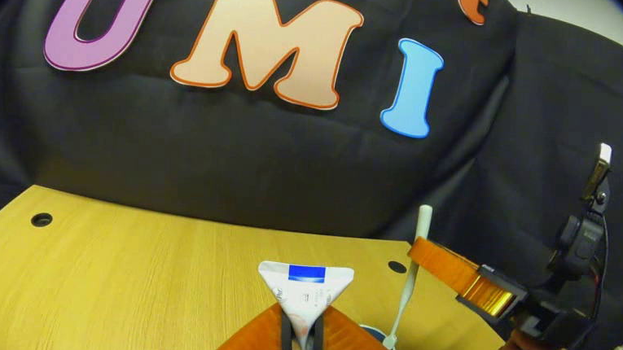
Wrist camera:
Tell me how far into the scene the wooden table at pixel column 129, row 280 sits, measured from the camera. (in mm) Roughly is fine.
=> about 302 mm
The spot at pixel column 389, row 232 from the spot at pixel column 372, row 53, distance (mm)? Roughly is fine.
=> about 583 mm
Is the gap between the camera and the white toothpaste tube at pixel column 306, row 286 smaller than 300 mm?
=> yes
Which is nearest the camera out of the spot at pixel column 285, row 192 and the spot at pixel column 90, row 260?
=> the spot at pixel column 90, row 260
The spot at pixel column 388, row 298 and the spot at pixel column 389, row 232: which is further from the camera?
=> the spot at pixel column 389, row 232
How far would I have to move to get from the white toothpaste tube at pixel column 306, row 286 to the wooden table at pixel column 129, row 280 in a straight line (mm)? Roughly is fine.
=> about 353 mm
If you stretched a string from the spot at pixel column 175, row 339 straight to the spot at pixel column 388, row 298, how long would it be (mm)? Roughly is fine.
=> about 410 mm
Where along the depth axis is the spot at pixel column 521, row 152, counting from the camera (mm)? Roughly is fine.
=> about 644 mm
